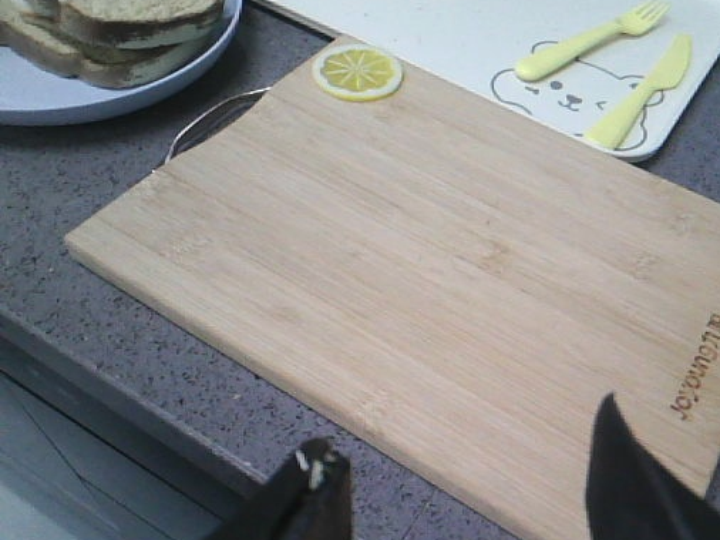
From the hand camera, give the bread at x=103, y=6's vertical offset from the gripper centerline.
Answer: Up: 0.082 metres
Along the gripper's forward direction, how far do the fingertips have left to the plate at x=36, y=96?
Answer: About 0.356 metres
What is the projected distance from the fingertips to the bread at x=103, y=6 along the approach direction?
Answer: About 0.350 metres
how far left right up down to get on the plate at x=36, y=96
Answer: Left: 0.265 metres / up: 0.031 metres
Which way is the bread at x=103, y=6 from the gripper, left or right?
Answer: Left
